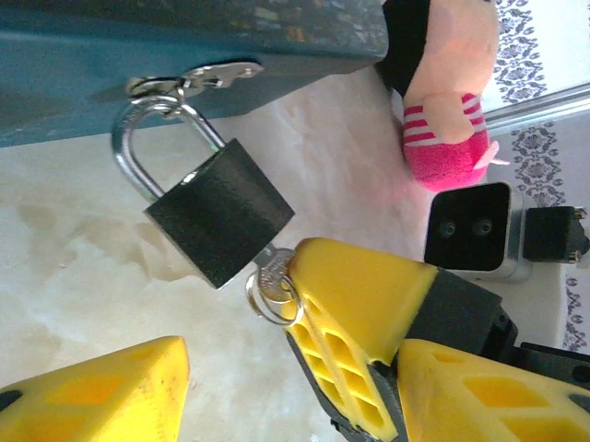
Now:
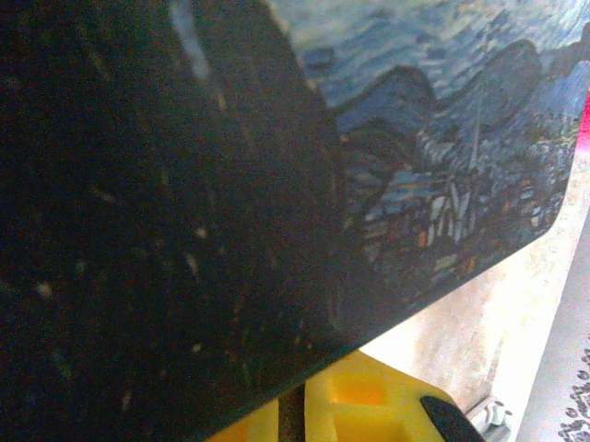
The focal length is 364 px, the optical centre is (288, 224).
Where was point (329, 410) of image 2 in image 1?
moved
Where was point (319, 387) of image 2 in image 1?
moved
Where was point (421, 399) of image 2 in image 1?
on the gripper
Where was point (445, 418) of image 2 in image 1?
on the gripper
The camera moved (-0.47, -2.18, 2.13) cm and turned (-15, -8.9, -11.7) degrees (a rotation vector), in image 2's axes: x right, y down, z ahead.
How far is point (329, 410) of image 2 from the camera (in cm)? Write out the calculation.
In image 1: it moved, so can't triangulate
Depth ~ 5.9 cm
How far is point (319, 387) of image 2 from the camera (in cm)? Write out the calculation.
In image 1: it moved, so can't triangulate
Depth ~ 6.6 cm
